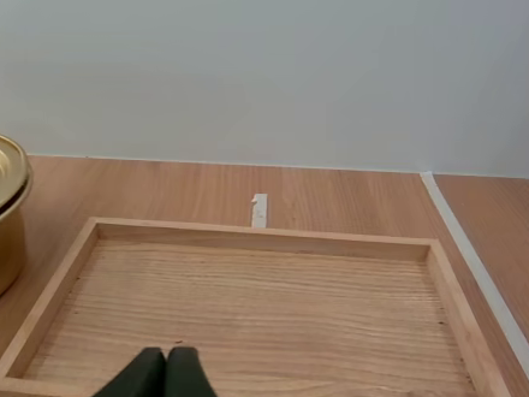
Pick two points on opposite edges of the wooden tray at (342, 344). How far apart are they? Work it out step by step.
Physical span ~ 26.0 cm
Edges: (31, 311), (492, 358)
Span in the image = sqrt((492 - 31)**2 + (358 - 311)**2) = 463 px
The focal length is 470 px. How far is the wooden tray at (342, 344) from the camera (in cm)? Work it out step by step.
Depth = focal length * physical span / span in the image = 470 * 26.0 / 463 = 26.4 cm
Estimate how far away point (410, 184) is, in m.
0.448
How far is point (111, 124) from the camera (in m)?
0.473
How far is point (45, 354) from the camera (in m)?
0.268
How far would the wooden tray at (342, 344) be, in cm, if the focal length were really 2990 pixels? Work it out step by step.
Depth = focal length * physical span / span in the image = 2990 * 26.0 / 463 = 167.9 cm
